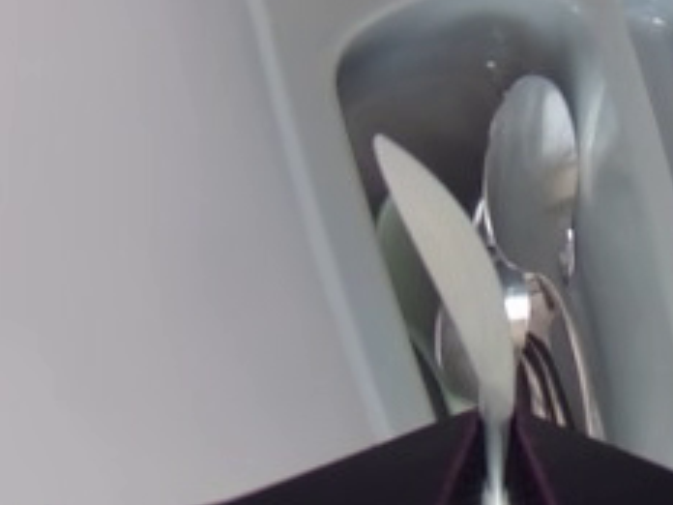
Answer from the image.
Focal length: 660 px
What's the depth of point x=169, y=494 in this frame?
15.0 cm
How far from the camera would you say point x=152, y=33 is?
15.3 cm
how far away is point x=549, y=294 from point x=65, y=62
13.0 cm
